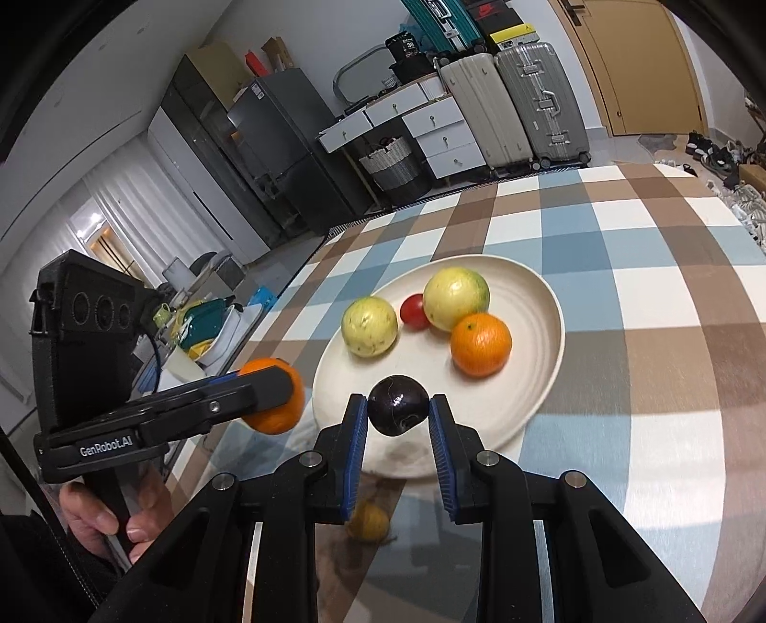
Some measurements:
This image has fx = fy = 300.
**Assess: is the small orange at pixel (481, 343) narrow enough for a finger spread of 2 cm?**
no

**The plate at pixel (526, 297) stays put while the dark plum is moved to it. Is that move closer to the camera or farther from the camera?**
farther

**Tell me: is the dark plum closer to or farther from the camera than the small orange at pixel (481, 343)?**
closer

